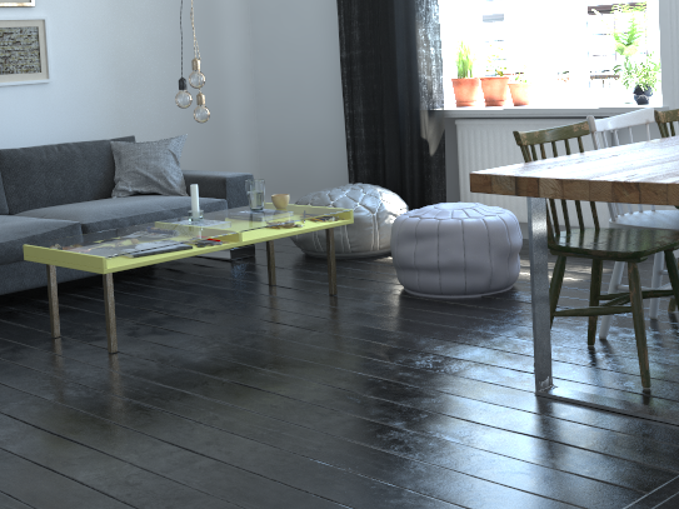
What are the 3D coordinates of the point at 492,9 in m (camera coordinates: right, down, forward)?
(0.96, -1.53, 6.84)

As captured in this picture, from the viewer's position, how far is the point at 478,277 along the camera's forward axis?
502 cm

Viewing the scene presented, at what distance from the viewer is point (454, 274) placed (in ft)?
16.5

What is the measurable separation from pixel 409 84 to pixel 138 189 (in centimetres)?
173

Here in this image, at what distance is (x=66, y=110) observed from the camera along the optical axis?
6675 millimetres

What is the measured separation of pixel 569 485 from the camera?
2894mm

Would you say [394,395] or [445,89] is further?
[445,89]

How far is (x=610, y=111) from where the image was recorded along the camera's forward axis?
5822 mm

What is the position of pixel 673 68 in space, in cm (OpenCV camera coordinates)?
(166, -93, 555)

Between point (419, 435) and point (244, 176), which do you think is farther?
point (244, 176)

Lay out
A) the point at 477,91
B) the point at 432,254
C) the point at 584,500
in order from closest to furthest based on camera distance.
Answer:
the point at 584,500, the point at 432,254, the point at 477,91

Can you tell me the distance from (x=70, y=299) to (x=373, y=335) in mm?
1748

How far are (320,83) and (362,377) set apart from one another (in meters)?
3.74

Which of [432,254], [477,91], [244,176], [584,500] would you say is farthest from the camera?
[477,91]

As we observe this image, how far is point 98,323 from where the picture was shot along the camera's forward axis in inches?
193

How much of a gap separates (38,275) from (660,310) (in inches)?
113

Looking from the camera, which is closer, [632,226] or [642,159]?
[642,159]

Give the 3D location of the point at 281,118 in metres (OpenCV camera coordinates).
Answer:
(-0.40, -0.95, 7.61)

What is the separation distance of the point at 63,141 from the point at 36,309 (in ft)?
5.74

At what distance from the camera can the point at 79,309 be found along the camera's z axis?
17.0 feet

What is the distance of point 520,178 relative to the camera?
134 inches

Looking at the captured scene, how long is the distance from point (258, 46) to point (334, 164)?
1.07 metres

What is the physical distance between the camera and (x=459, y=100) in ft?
22.1
